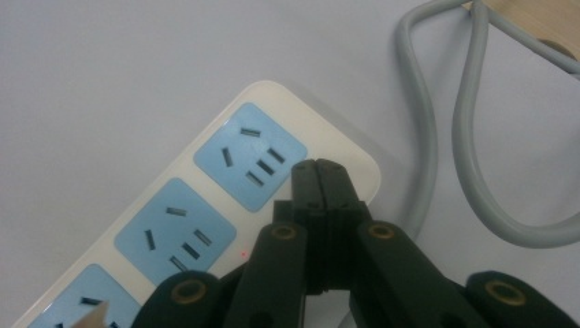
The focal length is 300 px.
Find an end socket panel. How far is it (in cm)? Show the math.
Position in the image: (249, 156)
Opposite edges: (222, 188), (277, 123)
Apparent span = sqrt((277 - 222)^2 + (188 - 123)^2) = 85 px
True span ≈ 3.4 cm
Depth = focal length * true span / apparent span = 300 * 3.4 / 85 = 12.0 cm
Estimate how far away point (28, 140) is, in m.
0.14
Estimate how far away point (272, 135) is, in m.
0.12
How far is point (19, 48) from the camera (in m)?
0.15
